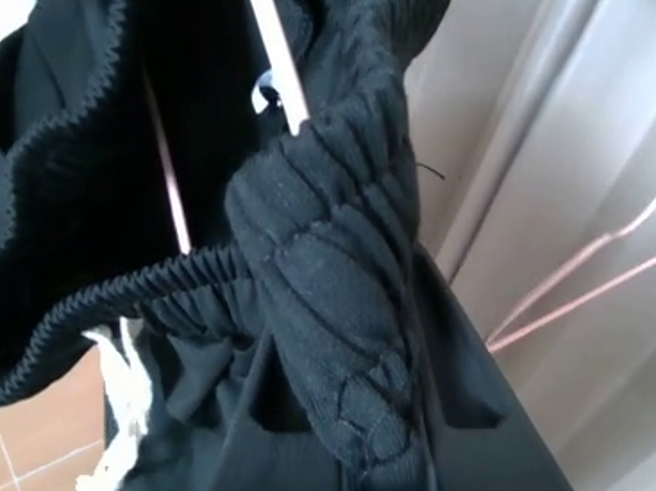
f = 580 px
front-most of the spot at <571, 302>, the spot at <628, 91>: the spot at <628, 91>
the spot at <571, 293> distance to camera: 35.0 in
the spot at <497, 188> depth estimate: 36.1 in
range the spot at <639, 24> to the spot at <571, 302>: 15.7 in
